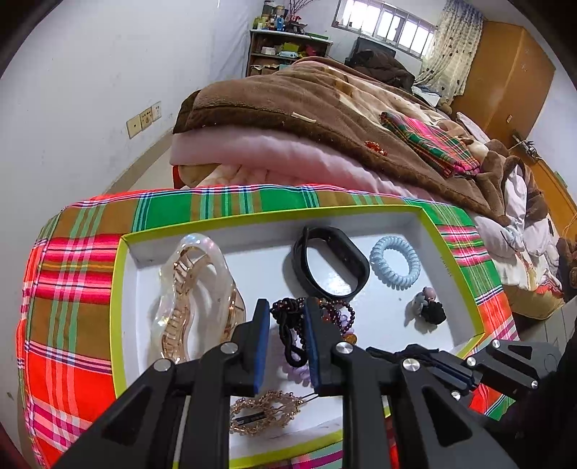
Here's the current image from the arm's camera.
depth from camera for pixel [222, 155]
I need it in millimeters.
325
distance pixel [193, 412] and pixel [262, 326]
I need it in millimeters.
54
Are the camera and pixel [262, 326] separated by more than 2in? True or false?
True
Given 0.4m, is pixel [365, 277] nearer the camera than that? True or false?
True
